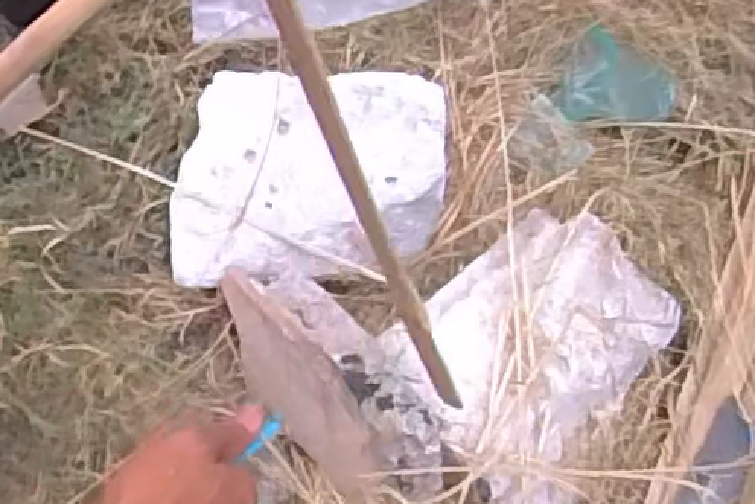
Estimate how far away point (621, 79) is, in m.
0.707
